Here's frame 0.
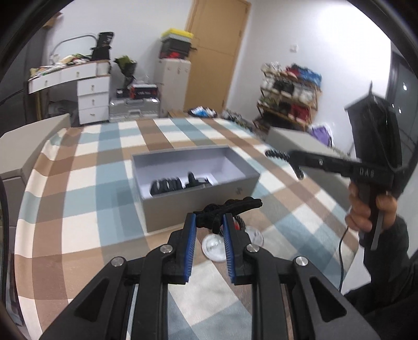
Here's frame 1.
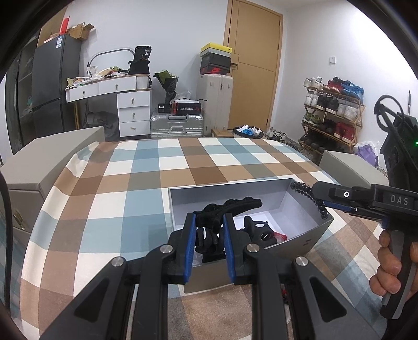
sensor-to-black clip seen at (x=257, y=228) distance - 178 millimeters
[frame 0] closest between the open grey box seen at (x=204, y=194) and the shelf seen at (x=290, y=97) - The open grey box
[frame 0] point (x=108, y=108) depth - 1267 millimeters
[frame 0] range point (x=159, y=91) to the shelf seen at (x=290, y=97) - 1303 millimeters
